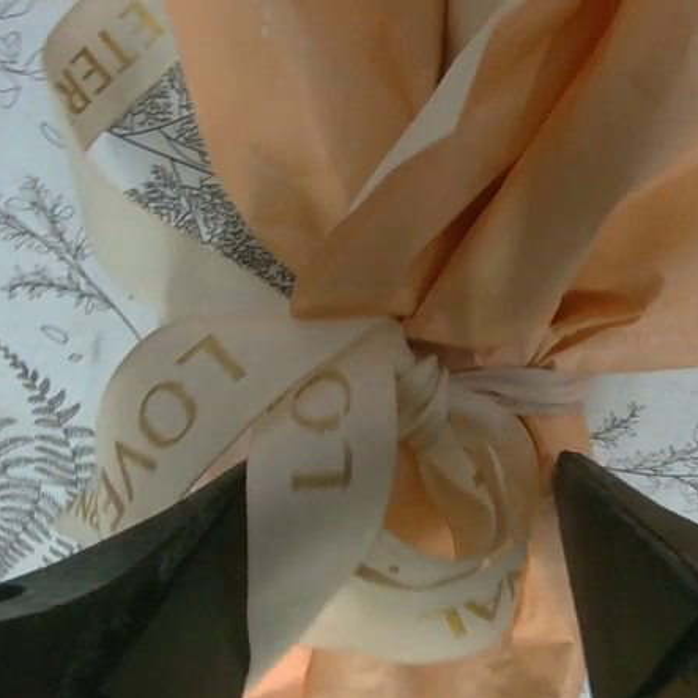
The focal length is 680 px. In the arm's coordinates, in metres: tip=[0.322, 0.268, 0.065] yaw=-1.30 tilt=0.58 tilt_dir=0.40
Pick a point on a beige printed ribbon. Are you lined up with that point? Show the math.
Beige printed ribbon: pixel (331, 393)
Where the gripper would land: (415, 469)
Error right in the picture ≈ -0.010 m
Error up in the picture ≈ 0.028 m
Picture right, in the arm's axes = (cos(yaw), sin(yaw)) = (cos(-1.30), sin(-1.30)) = (0.267, -0.964)
Picture up, in the arm's axes = (-sin(yaw), cos(yaw)) = (0.964, 0.267)
Move = error right * picture right + error up * picture up = -0.010 * (0.267, -0.964) + 0.028 * (0.964, 0.267) = (0.024, 0.017) m
New position = tip + move = (0.322, 0.268) + (0.024, 0.017) = (0.346, 0.285) m
Length of the move = sqrt(0.024^2 + 0.017^2) = 0.029 m
Lined up (within 0.02 m)? 0.029 >= 0.02, so no
